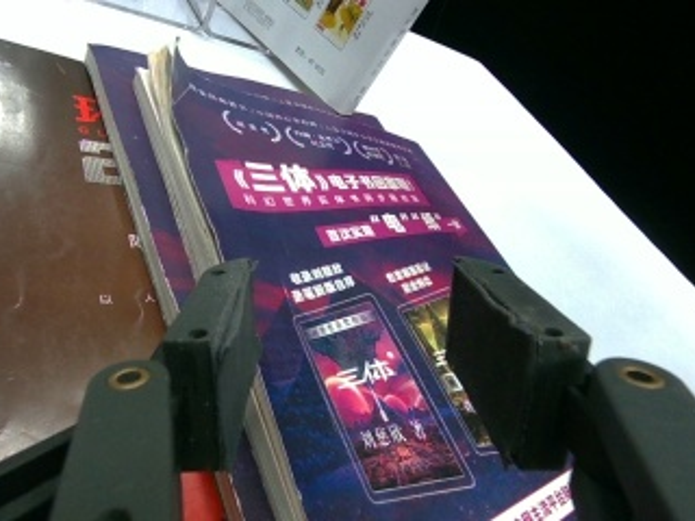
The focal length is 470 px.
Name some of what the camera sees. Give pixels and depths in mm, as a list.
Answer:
- purple book (333,218): 195 mm

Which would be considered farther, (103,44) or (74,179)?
(103,44)

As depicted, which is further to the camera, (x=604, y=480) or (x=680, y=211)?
(x=680, y=211)

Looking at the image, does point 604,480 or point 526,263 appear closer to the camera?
point 604,480

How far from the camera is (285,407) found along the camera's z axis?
12.6 cm

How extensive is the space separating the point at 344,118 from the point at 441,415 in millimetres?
186

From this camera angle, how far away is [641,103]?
0.89m

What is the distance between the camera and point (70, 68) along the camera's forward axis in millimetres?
191

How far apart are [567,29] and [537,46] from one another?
6.2 cm

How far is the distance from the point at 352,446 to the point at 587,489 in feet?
0.24

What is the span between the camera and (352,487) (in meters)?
0.12

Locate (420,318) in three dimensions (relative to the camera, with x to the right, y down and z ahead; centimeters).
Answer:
(2.8, 2.2, 18.4)

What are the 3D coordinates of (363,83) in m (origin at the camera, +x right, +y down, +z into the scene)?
(0.009, -0.105, 0.281)

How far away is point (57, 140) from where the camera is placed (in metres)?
0.16

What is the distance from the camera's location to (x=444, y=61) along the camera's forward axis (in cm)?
57.5

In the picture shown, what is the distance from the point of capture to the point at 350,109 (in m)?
0.29

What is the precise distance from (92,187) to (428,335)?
0.432 feet

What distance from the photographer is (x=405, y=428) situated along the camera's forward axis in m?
0.14
